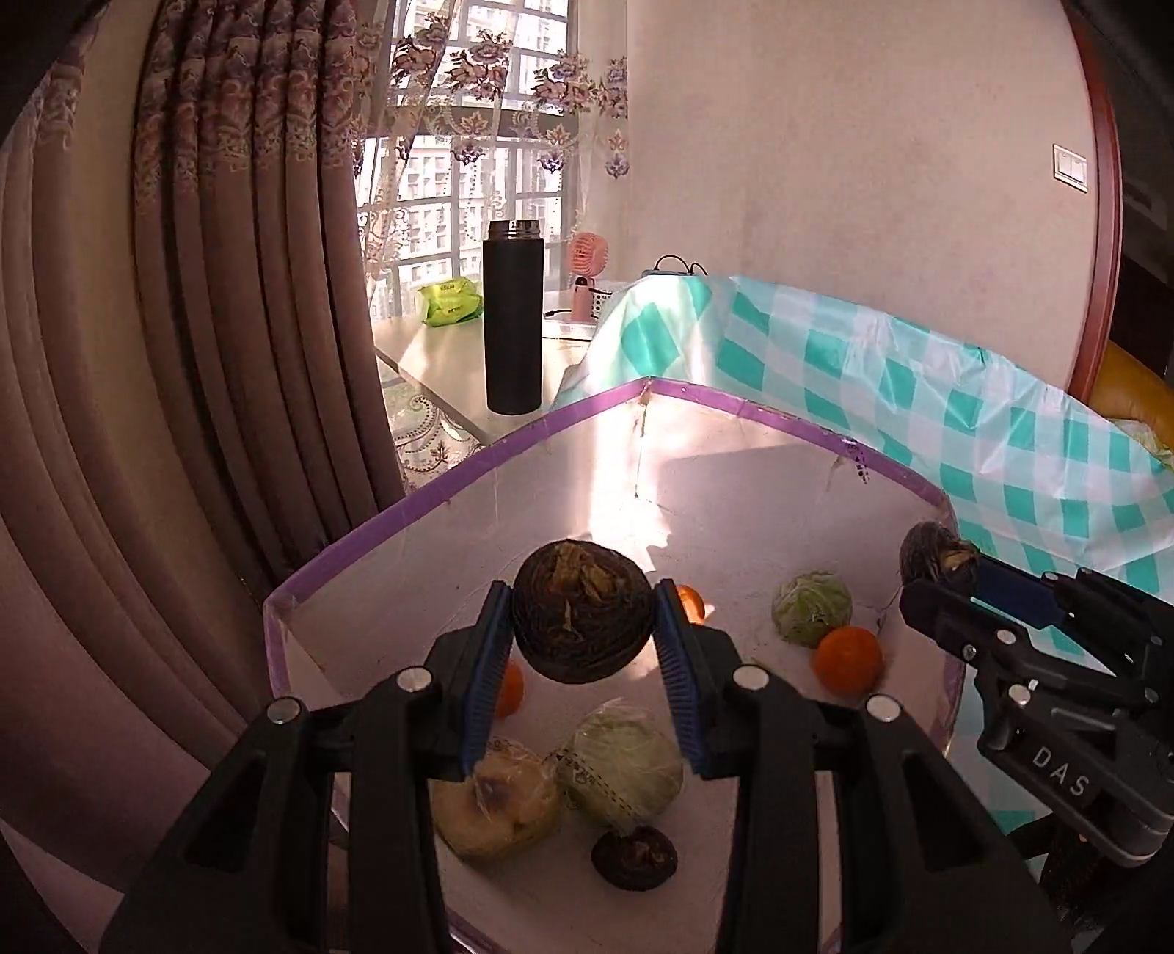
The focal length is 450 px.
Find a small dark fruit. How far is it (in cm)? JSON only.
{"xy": [635, 857], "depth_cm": 14.9}
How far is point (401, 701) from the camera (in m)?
0.07
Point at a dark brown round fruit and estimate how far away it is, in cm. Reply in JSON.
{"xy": [582, 621], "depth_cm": 10.8}
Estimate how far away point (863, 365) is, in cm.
50.1
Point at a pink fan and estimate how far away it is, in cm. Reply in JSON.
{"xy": [588, 268], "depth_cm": 79.3}
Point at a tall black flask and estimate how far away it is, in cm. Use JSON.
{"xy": [512, 316], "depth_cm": 44.8}
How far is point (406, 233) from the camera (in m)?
1.00
